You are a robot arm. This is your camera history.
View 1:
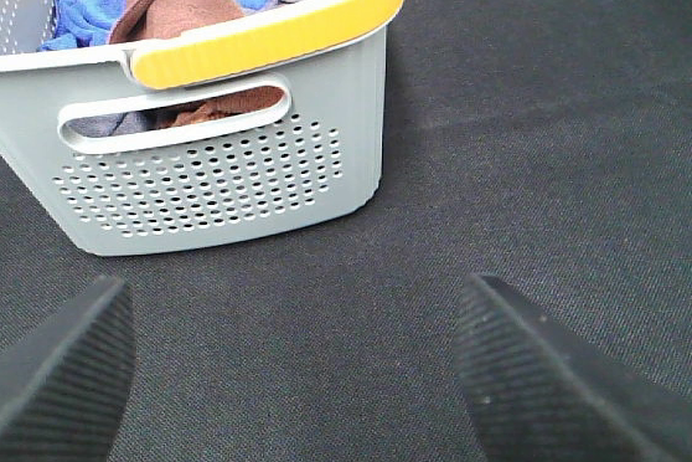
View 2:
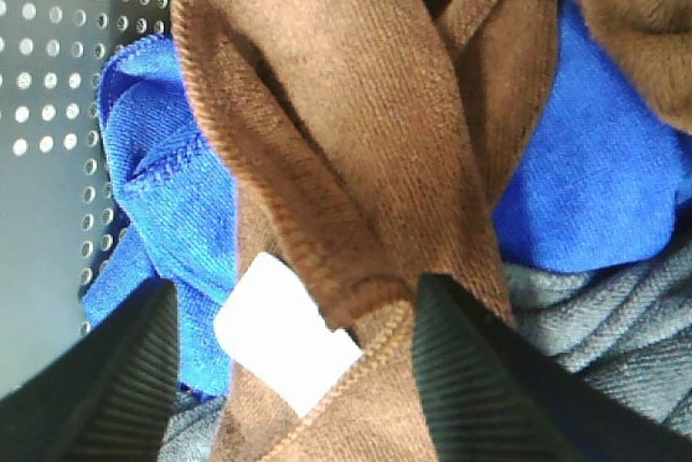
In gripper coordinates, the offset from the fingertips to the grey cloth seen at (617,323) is 8.8 cm to the right, 2.8 cm down and 3.7 cm forward.
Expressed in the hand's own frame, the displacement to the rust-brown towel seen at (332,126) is 1.0 cm to the right, 2.9 cm up and 3.5 cm forward.
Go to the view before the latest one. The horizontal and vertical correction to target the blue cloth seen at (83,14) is 16.1 cm to the left and 0.6 cm up.
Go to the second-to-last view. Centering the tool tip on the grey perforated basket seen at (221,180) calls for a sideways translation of 3.9 cm to the left.
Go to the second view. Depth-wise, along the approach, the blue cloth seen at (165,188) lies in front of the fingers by 7.3 cm.
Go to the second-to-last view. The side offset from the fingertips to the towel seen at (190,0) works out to 7.0 cm to the left.
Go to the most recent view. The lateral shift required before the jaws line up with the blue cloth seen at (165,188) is 3.8 cm to the left.
